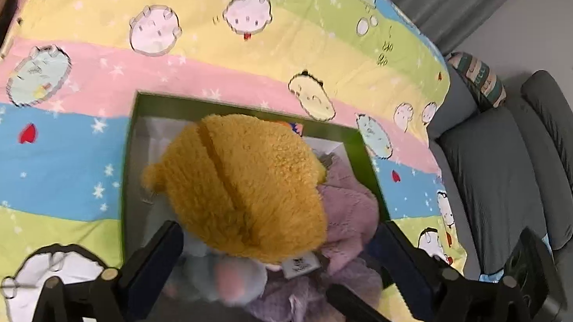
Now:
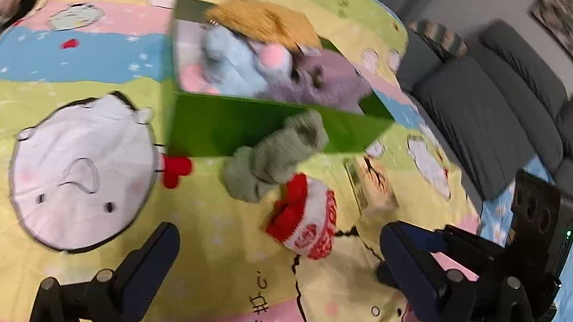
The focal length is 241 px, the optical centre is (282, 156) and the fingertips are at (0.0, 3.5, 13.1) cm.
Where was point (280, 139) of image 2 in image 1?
out of view
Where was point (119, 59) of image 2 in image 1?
[81, 174]
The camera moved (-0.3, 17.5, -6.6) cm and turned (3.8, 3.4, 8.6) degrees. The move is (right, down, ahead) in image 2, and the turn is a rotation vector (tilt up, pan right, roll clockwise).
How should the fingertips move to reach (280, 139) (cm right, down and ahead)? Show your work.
Same point in image 1: out of view, so can't triangulate
Depth by eye ≈ 16.9 cm
Right of the camera = (x − centre x) × depth ÷ focal length = (280 − 282) × 16.9 ÷ 241 = -0.1 cm
Down from the camera = (y − centre y) × depth ÷ focal length = (139 − 156) × 16.9 ÷ 241 = -1.2 cm
Offset = (right, down, depth) − fingertips = (-0.1, -1.2, 16.9) − (0.0, 3.5, 13.1) = (-0.1, -4.7, 3.8) cm
Between the fingers? no
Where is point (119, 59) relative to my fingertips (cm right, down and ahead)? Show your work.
Same point in image 1: (81, 174)
Lens distortion: too large to triangulate
Depth by eye ≈ 22.5 cm
Right of the camera ≈ -19.7 cm
Down from the camera ≈ -11.7 cm
Offset = (right, down, depth) − fingertips = (-19.7, -11.7, 22.5) − (0.0, 3.5, 13.1) = (-19.7, -15.2, 9.4) cm
Between the fingers? no
